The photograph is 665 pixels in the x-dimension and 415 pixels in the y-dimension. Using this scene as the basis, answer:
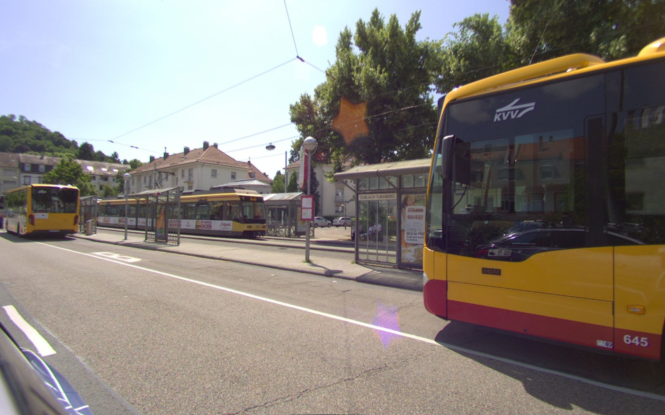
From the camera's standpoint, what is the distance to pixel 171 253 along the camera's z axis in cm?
1304

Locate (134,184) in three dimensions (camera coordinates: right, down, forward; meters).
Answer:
(-42.30, -4.64, 75.91)

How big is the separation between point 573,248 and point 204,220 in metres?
23.4

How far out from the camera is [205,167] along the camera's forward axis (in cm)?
5977

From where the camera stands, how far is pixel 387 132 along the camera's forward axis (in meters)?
20.5

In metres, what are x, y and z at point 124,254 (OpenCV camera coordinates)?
(-7.28, 1.69, 12.39)

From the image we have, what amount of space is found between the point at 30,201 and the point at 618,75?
26.2 m

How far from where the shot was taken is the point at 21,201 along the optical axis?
2170 centimetres

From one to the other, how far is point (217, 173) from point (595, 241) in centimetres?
6265

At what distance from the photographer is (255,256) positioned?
37.4 ft

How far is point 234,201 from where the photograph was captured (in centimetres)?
2561

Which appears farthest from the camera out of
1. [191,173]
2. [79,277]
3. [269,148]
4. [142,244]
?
[191,173]

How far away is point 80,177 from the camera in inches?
2756

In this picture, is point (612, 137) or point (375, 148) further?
point (375, 148)

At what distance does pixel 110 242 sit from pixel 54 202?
548 centimetres

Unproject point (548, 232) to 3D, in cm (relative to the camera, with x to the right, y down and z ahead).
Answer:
(218, 25, 342)

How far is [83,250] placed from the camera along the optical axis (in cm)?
1425

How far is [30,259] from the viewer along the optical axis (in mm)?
11236

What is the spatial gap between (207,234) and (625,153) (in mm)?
24049

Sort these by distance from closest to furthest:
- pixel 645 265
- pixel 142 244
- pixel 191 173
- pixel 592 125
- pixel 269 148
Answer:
pixel 645 265 → pixel 592 125 → pixel 142 244 → pixel 269 148 → pixel 191 173

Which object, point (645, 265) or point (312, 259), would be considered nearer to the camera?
point (645, 265)

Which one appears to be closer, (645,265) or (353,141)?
(645,265)

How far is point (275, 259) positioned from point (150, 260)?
3908 millimetres
